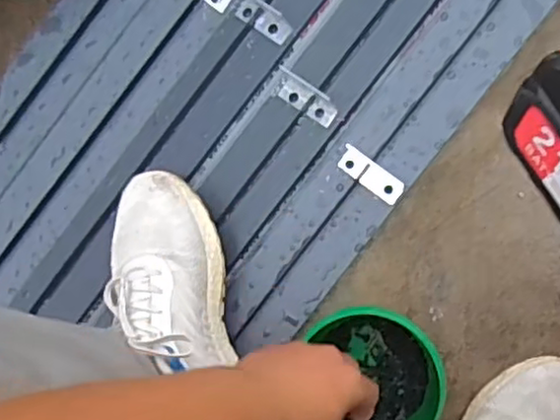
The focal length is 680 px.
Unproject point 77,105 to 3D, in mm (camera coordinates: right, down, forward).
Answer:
(-205, -105, 706)

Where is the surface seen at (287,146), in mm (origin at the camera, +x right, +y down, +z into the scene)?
(7, -59, 646)

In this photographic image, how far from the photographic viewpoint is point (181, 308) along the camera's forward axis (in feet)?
1.863

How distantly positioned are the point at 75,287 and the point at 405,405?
34.3 centimetres

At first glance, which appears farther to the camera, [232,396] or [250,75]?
[250,75]

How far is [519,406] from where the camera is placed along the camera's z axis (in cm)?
60.3

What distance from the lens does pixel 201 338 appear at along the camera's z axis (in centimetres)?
57.5

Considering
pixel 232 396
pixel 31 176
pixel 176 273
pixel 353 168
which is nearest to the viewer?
pixel 232 396

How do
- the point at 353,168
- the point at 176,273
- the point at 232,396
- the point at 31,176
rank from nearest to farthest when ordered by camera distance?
the point at 232,396
the point at 176,273
the point at 353,168
the point at 31,176

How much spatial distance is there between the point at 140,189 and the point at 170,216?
1.40 inches

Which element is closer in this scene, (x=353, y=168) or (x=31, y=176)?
(x=353, y=168)

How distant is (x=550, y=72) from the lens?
28.3 cm

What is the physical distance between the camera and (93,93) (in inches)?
27.75

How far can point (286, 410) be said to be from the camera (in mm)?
413

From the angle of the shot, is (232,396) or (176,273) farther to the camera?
(176,273)

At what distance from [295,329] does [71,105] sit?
0.322 m

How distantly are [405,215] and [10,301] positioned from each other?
1.339ft

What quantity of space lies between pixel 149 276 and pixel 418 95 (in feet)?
0.969

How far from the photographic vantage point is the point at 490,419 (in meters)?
0.609

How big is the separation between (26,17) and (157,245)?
0.335 m

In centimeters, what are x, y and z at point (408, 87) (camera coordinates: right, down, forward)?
(12.1, -11.4, 63.6)

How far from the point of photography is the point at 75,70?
0.708 meters

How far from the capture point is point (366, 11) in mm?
642
